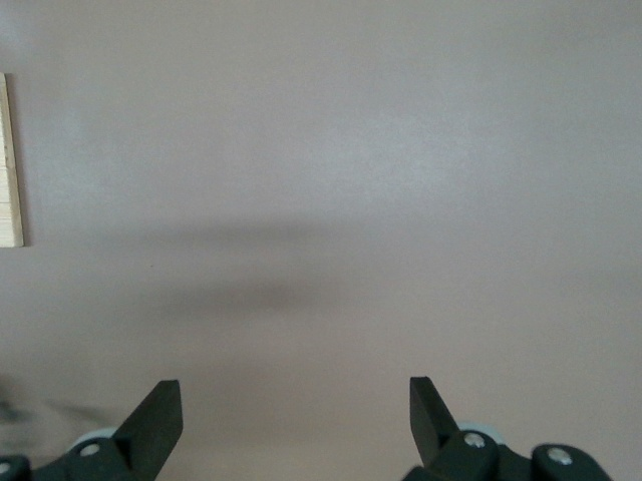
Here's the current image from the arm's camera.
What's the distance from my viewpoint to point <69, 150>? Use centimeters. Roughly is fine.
around 54 centimeters
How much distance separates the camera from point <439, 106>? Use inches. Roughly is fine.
around 20 inches
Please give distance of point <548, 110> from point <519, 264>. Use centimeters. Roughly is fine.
around 21 centimeters
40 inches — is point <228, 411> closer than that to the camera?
yes
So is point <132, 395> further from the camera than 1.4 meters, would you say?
no
